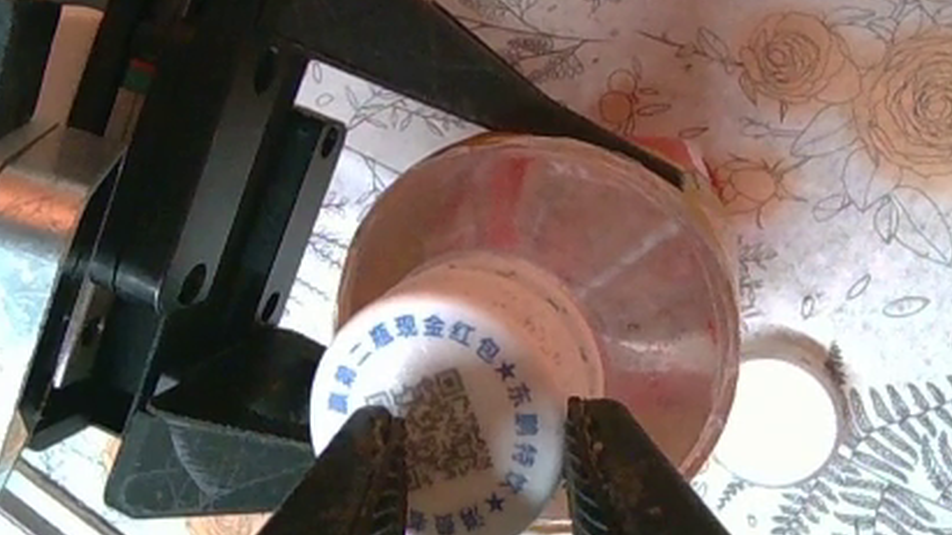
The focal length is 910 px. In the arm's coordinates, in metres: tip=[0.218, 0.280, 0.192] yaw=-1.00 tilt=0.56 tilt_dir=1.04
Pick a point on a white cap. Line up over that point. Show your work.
White cap: at (448, 422)
Going straight down, the gripper lands at: (490, 447)
Offset right in the image ≈ -0.004 m
Offset up in the image ≈ 0.003 m
Image right, in the arm's axes = (cos(yaw), sin(yaw)) = (cos(-1.00), sin(-1.00)) = (0.540, -0.841)
Image up, in the arm's axes = (-sin(yaw), cos(yaw)) = (0.841, 0.540)
Move = offset right · image right + offset up · image up = -0.004 · (0.540, -0.841) + 0.003 · (0.841, 0.540) = (0.000, 0.005) m
Goal = tip + move = (0.218, 0.280) + (0.000, 0.005) = (0.218, 0.285) m
Distance to move = √(0.000² + 0.005²) = 0.005 m
Already lined up (within 0.02 m)? 0.005 < 0.02, so yes
